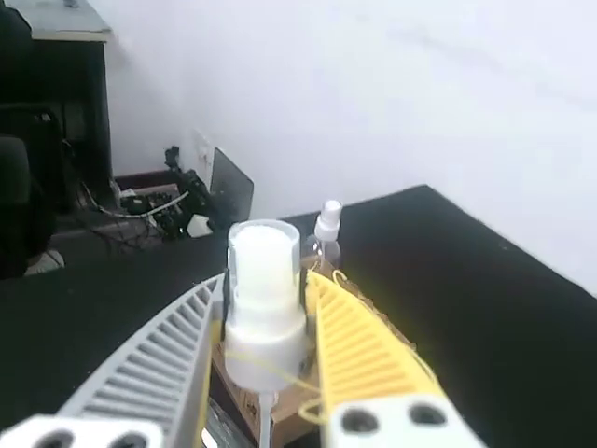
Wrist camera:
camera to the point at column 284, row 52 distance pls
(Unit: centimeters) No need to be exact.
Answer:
roughly 101 cm
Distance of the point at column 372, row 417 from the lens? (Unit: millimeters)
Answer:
roughly 76 mm
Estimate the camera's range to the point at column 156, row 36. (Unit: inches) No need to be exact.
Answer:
roughly 60 in
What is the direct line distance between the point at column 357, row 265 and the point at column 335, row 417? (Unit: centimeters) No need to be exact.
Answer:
roughly 52 cm
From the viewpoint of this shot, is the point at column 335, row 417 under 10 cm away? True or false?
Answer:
true
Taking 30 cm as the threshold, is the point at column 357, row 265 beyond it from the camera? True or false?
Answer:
true
